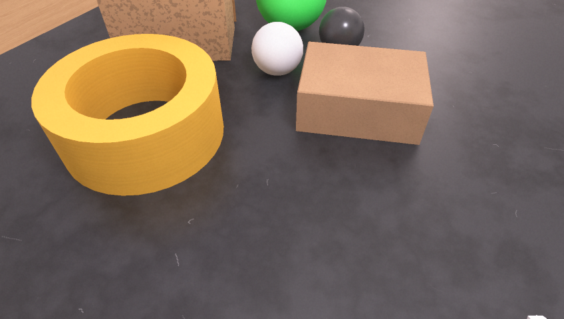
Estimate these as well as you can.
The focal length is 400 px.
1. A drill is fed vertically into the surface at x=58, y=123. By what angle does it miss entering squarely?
0 deg
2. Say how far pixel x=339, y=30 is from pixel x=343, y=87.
8.8 cm
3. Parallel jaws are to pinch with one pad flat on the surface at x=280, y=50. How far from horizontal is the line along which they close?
28 deg
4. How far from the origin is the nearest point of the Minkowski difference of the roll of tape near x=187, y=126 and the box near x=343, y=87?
5.3 cm
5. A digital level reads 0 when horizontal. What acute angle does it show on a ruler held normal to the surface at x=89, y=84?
0 deg
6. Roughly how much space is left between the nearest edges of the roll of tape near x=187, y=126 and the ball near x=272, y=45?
4.6 cm
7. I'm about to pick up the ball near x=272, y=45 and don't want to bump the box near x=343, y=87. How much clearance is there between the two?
0.7 cm
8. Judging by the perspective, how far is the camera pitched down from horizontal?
48 deg
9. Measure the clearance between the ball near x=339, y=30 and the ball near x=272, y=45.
2.4 cm
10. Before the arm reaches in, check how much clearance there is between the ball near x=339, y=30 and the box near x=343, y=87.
3.0 cm
